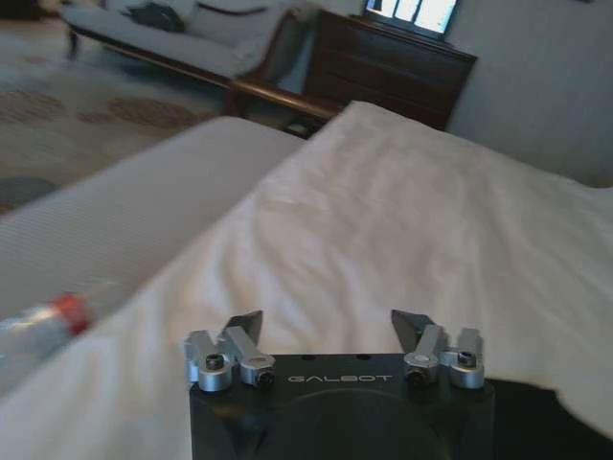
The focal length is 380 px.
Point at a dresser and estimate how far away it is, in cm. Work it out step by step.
Position in the image: (369, 61)
Edge pixels: (313, 51), (462, 89)
Size in pixels = sqrt((462 - 313)**2 + (89 - 51)**2) = 154 px
True size ~ 106.7 cm
Distance = focal length * true size / size in pixels = 380 * 106.7 / 154 = 263.3 cm
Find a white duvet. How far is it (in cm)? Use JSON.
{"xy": [390, 213], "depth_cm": 72.5}
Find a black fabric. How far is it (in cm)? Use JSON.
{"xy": [158, 16], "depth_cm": 295.8}
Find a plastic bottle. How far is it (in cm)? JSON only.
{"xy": [33, 335], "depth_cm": 46.8}
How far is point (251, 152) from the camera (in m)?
1.237
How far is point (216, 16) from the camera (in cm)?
304.5
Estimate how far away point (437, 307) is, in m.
0.511
